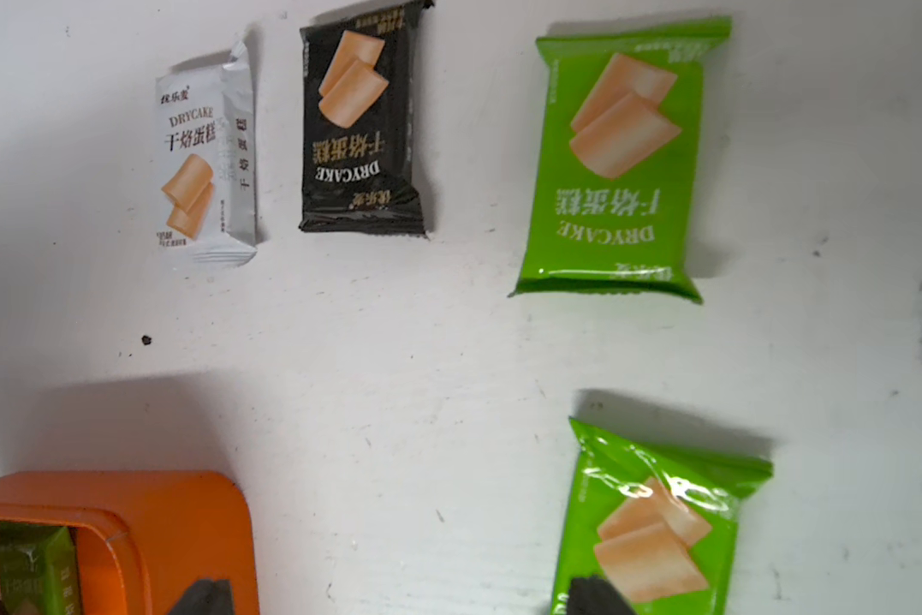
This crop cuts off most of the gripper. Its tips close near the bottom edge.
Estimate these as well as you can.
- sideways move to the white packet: left 8.0 cm
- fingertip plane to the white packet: 17.2 cm
